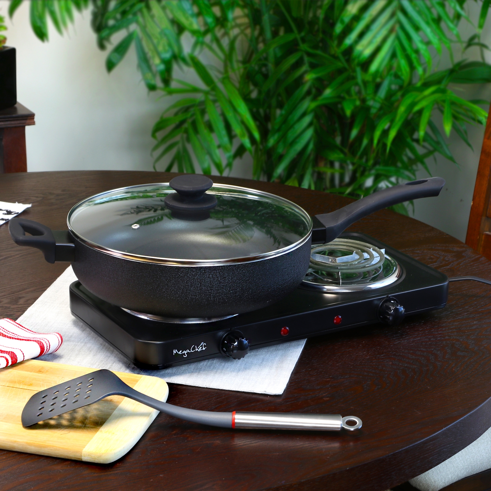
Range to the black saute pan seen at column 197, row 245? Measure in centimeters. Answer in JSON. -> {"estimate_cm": 101.7}
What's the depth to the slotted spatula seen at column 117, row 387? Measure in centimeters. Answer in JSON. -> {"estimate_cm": 95.2}
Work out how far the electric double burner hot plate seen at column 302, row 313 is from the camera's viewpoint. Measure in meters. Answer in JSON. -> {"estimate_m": 1.107}
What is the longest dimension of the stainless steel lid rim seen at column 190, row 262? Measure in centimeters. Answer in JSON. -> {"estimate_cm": 26.7}
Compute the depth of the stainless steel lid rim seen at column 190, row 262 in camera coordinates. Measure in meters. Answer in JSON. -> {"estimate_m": 0.982}
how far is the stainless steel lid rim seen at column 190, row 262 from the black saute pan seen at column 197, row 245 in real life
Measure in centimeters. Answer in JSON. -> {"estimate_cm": 4.1}
